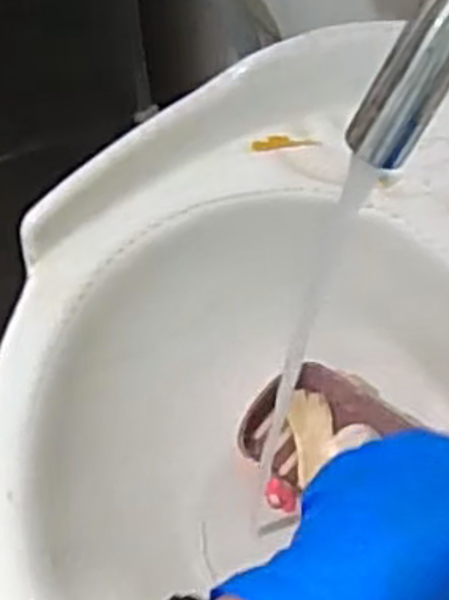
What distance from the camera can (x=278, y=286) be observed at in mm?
645

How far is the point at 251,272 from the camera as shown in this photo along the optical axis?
0.64 m

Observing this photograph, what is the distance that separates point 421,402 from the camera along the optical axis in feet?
2.25

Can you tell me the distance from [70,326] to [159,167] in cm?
11.6

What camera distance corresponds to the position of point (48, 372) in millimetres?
585

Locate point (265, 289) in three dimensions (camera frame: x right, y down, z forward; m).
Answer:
(0.028, -0.008, 0.643)

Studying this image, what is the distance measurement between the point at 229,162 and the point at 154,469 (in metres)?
0.20

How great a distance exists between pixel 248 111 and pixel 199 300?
127 millimetres

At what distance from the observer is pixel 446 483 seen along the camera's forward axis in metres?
0.37

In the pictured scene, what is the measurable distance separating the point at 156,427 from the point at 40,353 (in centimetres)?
9.1

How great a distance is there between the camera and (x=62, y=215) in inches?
24.11

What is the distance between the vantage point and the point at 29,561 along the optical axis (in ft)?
1.77

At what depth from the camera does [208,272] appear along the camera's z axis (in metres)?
0.63

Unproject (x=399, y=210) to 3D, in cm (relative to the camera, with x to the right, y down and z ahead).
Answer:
(11.0, -5.7, 60.0)

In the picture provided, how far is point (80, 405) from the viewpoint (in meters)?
0.60

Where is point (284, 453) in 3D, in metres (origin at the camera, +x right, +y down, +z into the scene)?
(0.041, 0.099, 0.643)

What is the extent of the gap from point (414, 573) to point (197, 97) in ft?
1.19
